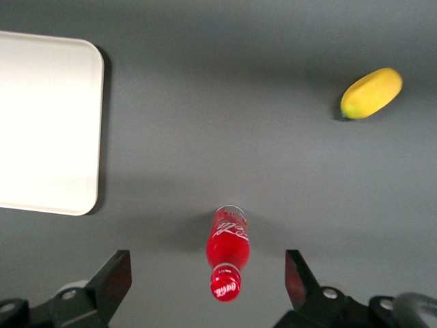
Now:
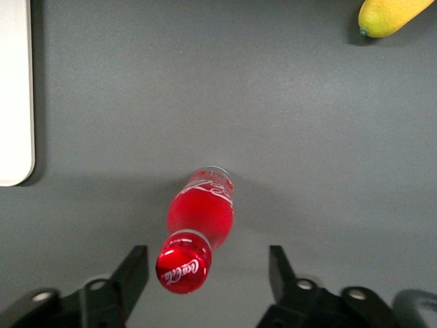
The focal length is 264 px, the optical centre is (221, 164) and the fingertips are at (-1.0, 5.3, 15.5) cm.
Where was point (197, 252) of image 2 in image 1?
[233, 278]
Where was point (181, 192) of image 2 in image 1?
[216, 233]
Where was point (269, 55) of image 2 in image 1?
[274, 125]
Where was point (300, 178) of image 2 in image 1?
[297, 216]
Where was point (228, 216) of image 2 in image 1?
[248, 251]
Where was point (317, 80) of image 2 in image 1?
[309, 144]
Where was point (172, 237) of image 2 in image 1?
[217, 269]
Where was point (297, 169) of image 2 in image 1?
[294, 210]
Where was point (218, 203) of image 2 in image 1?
[241, 243]
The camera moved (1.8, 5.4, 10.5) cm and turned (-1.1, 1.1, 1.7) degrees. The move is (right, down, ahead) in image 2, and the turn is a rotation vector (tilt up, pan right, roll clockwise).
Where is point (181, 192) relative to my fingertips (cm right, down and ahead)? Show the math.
In image 1: (216, 233)
Lens distortion: small
Corrected for the turn = (216, 233) rotated by (1.1, -1.1, -1.7) degrees = (213, 228)
Shift in y = 228 - 192 = 36 px
Pixels from centre = 228 - 164 = 64 px
Depth = (focal length × move down - pixels from centre × move ahead) / shift = (264 × 5.4 - 64 × 10.5) / 36 = (1425.6 - 672) / 36 = 753.6 / 36 = 20.9 cm
Right of the camera = (x - centre x) × depth / focal length = (181 - 221) × 20.9 / 264 = -3.2 cm
Down from the camera = (y - centre y) × depth / focal length = (192 - 164) × 20.9 / 264 = 2.2 cm
From the fingertips = (right, down, depth) - fingertips = (-3.2, 2.2, 20.9) - (-1.0, 5.3, 15.5) = (-2.2, -3.1, 5.4) cm
Is that point where the fingertips would close? no
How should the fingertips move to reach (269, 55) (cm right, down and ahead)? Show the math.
In image 1: (274, 125)
Lens distortion: small
Corrected for the turn = (274, 125) rotated by (1.1, -1.1, -1.7) degrees = (268, 118)
Shift in y = 118 - 55 = 63 px
Pixels from centre = 118 - 164 = -46 px
Depth = (focal length × move down - pixels from centre × move ahead) / shift = (264 × 5.4 - (-46) × 10.5) / 63 = (1425.6 - (-483)) / 63 = 1908.6 / 63 = 30.3 cm
Right of the camera = (x - centre x) × depth / focal length = (269 - 221) × 30.3 / 264 = 5.5 cm
Down from the camera = (y - centre y) × depth / focal length = (55 - 164) × 30.3 / 264 = -12.5 cm
From the fingertips = (right, down, depth) - fingertips = (5.5, -12.5, 30.3) - (-1.0, 5.3, 15.5) = (6.5, -17.8, 14.8) cm
Is that point where the fingertips would close? no
